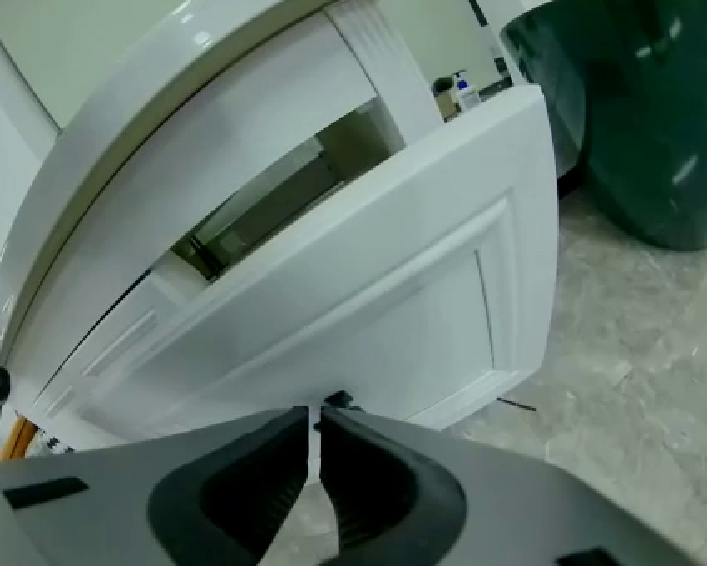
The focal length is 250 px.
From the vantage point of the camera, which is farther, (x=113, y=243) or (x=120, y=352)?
(x=120, y=352)

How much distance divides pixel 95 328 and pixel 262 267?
33.7cm

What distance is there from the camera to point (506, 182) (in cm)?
8.8

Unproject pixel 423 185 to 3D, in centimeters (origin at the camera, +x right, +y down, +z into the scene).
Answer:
(2.3, -3.2, 7.9)

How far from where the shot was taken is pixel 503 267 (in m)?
0.114

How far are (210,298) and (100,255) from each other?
241 millimetres

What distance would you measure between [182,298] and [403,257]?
10.49 inches

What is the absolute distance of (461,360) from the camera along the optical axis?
0.153 meters

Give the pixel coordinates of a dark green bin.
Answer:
(679, 105)

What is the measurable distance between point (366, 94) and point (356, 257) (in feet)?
0.635

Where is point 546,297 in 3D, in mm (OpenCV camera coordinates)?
(120, 8, 140)

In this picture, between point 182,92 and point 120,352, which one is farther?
point 120,352

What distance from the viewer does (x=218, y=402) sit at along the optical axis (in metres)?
0.111

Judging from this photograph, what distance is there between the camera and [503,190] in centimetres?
8.9

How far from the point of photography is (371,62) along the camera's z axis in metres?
0.181

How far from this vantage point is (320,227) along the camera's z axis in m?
0.080

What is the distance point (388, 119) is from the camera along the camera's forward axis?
21.6cm

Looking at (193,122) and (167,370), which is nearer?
(167,370)
